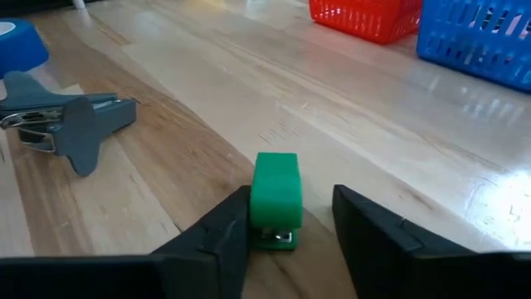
1. remaining gripper advance to the grey stapler remover? Give it in millimetres.
Looks like 9 millimeters.
2. How do I reposition the tool tip sideways and up or down so it's aimed at the grey stapler remover? Give it in millimetres.
96 millimeters left and 27 millimeters up, then it's aligned.
3. how far sideways is the green stapler from the tool tip
Give it in millimetres.
Around 9 millimeters left.
